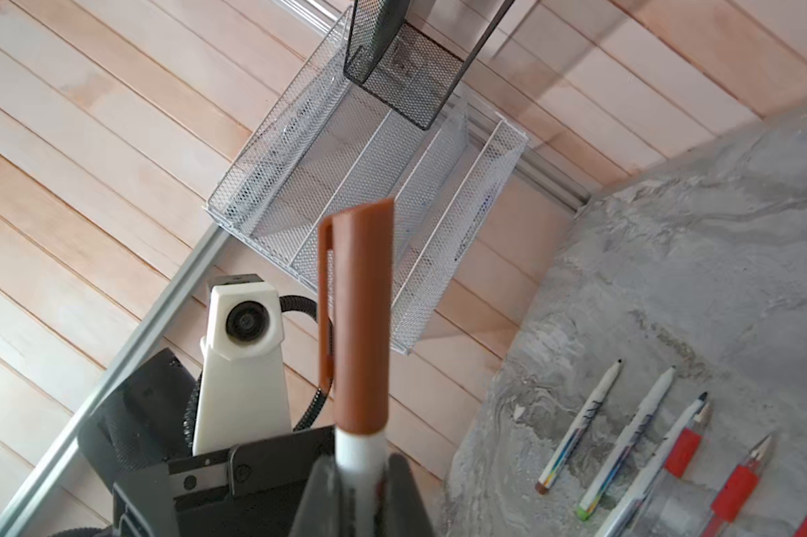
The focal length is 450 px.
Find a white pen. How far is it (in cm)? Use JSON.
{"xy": [630, 437], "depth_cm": 35.5}
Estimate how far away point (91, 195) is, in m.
0.676
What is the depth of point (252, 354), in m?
0.221
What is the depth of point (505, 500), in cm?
45.9
